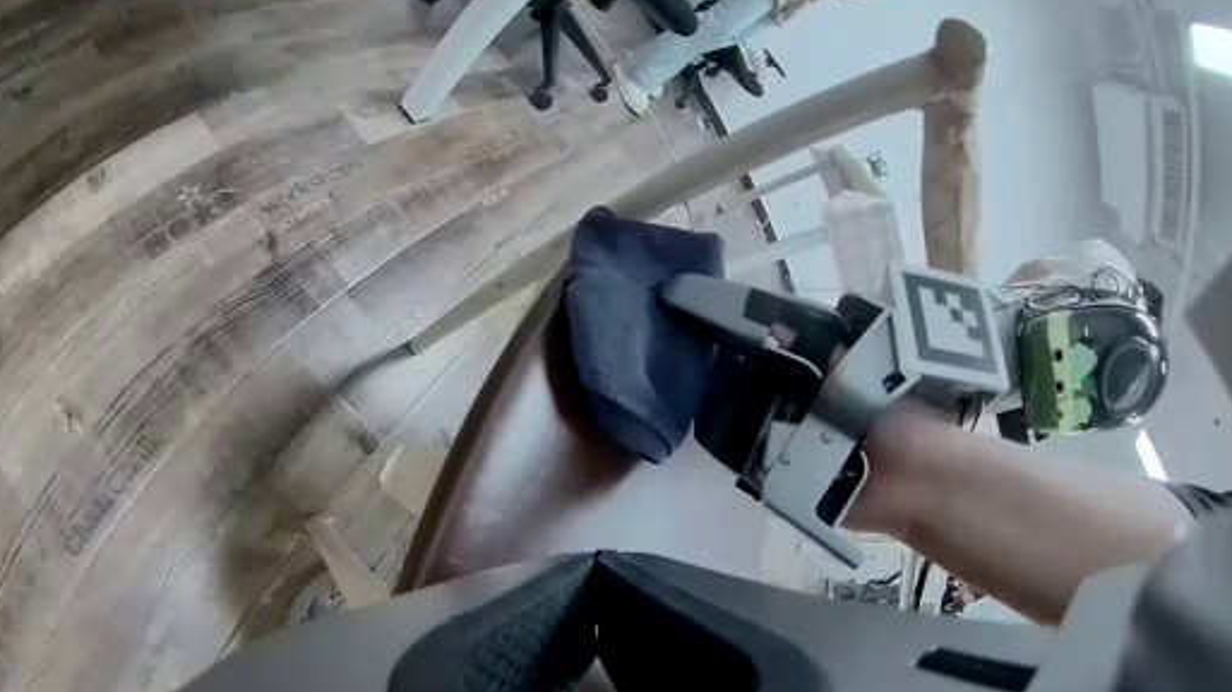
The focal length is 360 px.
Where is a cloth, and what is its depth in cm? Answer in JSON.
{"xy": [642, 371], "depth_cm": 21.3}
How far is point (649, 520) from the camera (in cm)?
23.1
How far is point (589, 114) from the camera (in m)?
1.04
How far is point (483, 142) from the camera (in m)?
0.70
